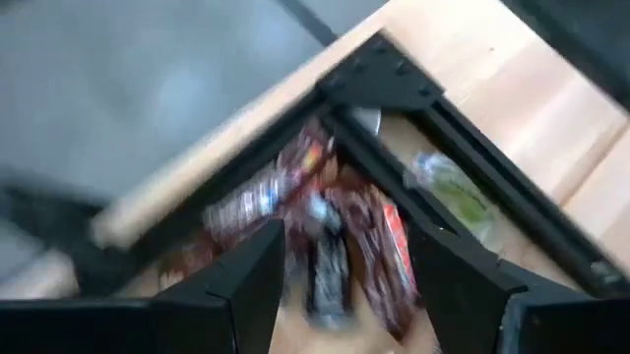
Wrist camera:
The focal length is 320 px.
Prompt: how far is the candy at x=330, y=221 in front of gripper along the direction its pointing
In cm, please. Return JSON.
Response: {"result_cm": 6.5}

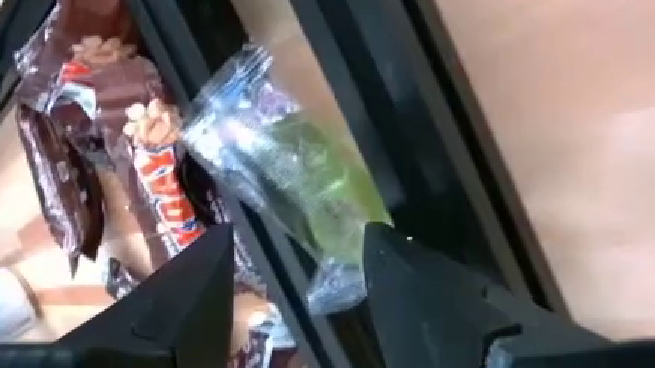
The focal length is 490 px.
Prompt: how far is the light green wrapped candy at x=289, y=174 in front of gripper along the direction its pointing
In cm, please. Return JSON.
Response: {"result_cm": 2.0}

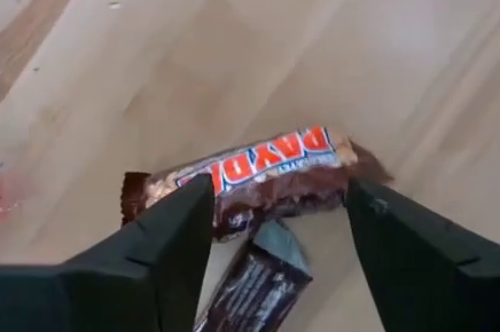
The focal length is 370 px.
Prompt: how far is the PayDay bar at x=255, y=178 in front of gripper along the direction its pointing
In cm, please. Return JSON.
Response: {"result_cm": 1.9}

